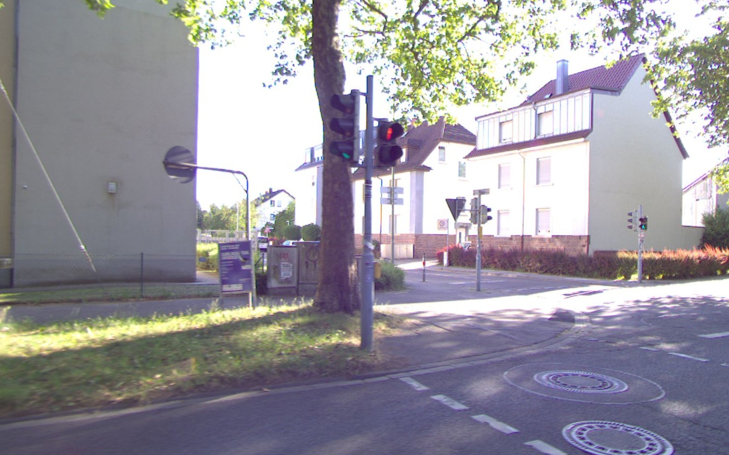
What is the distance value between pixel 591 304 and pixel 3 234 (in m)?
16.7

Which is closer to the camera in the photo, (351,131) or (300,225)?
(351,131)

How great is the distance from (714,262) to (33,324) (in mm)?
27146

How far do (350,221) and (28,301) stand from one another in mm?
7538

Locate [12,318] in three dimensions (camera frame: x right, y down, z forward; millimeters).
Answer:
(-5777, 1435, 8788)

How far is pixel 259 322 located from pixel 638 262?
20.5 meters

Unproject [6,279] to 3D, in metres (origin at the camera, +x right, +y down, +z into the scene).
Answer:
(-10.59, 1.49, 15.84)

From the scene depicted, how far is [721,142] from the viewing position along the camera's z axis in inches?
885

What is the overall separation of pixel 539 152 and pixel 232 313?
26979mm

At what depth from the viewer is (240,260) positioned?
926 cm

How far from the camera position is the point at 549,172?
30404mm

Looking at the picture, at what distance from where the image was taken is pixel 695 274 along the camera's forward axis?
2262 cm

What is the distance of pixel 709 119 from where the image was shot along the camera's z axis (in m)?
20.3

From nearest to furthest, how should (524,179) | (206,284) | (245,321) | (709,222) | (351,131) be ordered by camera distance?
1. (351,131)
2. (245,321)
3. (206,284)
4. (524,179)
5. (709,222)

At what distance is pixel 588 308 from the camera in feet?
39.7

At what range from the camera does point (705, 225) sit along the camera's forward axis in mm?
34737

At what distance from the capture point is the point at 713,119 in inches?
892

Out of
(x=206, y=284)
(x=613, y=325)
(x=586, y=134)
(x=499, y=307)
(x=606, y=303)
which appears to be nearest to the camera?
(x=613, y=325)

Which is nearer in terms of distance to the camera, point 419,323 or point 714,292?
point 419,323

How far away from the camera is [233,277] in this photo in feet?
30.4

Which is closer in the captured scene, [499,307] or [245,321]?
[245,321]

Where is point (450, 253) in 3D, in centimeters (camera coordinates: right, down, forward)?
(559, 161, 3320)

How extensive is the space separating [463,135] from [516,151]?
515 inches
